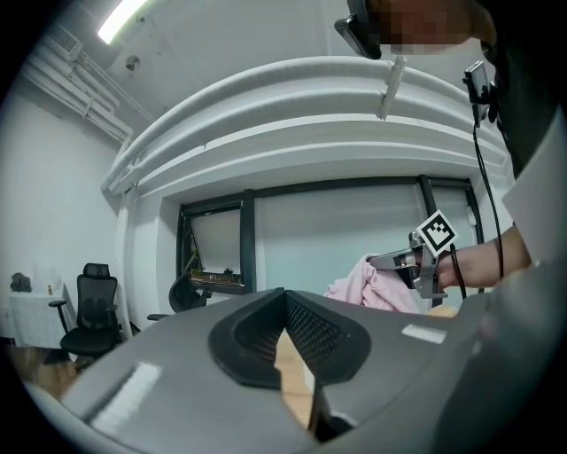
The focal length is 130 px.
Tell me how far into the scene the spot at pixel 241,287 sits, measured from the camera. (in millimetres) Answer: 1085 millimetres.
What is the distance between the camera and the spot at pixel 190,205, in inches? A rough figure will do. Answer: 56 inches.
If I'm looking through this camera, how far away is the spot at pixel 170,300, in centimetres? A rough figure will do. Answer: 46 centimetres.
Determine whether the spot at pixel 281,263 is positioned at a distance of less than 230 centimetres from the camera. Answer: Yes.
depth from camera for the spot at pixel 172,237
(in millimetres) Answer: 1285 millimetres.
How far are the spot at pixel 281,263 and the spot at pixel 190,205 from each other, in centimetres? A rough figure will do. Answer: 126 centimetres.
